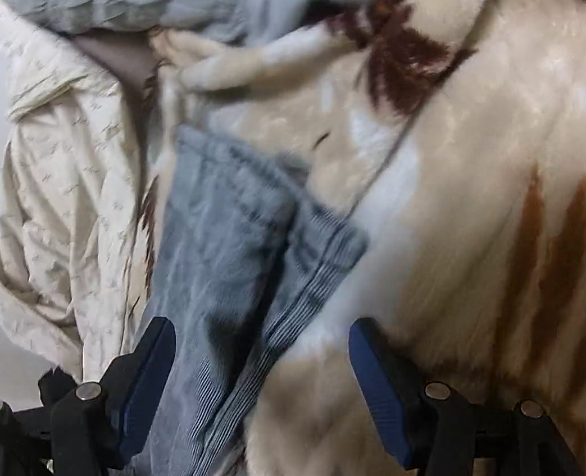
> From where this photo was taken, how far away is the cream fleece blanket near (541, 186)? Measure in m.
The depth is 0.079 metres.
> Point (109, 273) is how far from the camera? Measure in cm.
The depth is 45.0 centimetres.
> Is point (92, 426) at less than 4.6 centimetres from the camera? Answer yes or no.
no
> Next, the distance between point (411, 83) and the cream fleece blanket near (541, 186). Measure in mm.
Estimated: 55 millimetres.
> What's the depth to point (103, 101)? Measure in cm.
Around 36.5 centimetres.
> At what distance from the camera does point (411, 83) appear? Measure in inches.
4.1 inches from the camera.
